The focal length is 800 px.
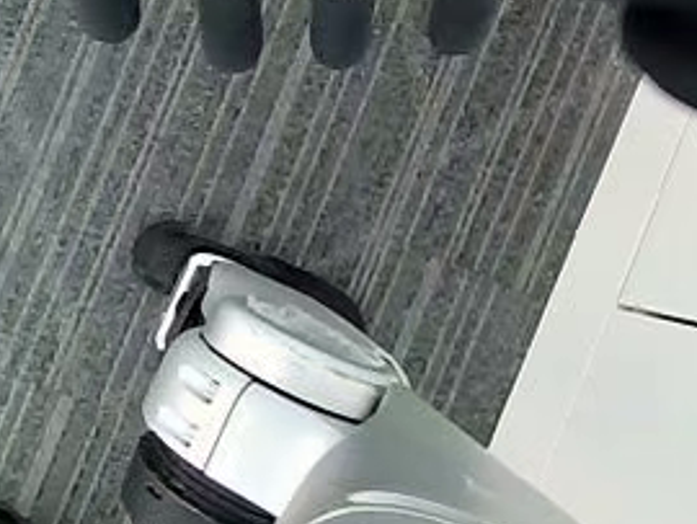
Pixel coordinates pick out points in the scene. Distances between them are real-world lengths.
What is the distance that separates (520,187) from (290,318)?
395 millimetres

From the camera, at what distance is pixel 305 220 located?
621 mm

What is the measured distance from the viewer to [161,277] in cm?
59.2

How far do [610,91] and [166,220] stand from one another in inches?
14.38

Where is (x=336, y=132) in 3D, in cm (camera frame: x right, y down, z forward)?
(-0.9, -10.0, 61.8)

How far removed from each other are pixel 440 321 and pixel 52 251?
301mm

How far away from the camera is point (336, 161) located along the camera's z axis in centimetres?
62.0

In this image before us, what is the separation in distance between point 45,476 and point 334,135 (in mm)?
340

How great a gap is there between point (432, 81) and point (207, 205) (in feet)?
0.65

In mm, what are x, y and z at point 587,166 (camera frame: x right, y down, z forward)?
(192, -77, 647)

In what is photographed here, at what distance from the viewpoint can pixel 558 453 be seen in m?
0.57

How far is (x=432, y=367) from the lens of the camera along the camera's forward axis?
0.65 metres

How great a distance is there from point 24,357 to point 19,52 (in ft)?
0.73

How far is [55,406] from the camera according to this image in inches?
24.14

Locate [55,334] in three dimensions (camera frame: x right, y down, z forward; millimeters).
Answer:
(-219, 54, 606)

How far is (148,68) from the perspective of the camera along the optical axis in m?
0.59

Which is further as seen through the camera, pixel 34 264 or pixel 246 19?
pixel 34 264

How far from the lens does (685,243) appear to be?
21.04 inches

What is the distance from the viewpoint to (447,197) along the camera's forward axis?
63.4cm
